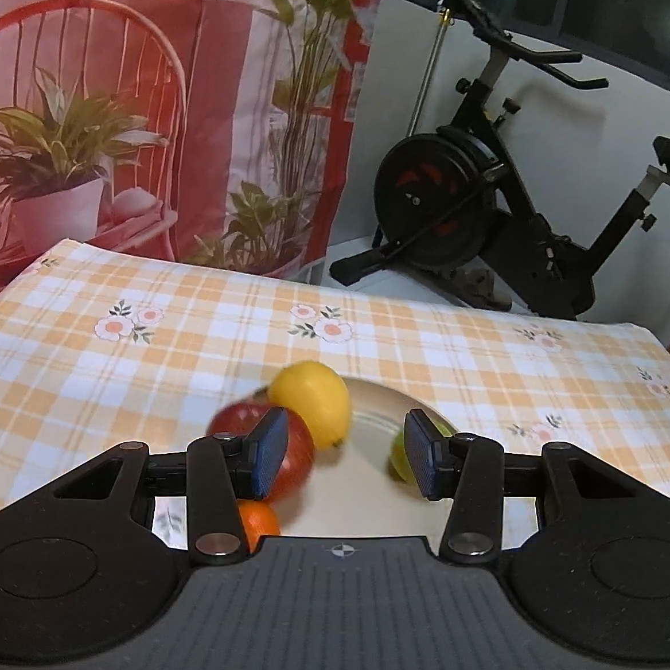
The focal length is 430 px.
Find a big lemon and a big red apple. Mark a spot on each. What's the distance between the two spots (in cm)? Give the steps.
Big lemon: at (310, 389), depth ≈ 27.5 cm
Big red apple: at (239, 418), depth ≈ 23.8 cm
Difference across the image ≈ 4.0 cm
Depth difference = 27.5 − 23.8 = 3.7 cm
Total distance = √(difference across the image² + depth difference²) = √(4.0² + 3.7²) = 5.4 cm
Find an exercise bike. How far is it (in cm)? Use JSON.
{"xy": [437, 182], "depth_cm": 132.2}
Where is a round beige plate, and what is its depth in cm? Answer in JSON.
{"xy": [351, 495], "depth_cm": 27.0}
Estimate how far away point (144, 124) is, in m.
0.52
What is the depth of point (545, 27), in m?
1.21
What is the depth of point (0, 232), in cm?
39.9
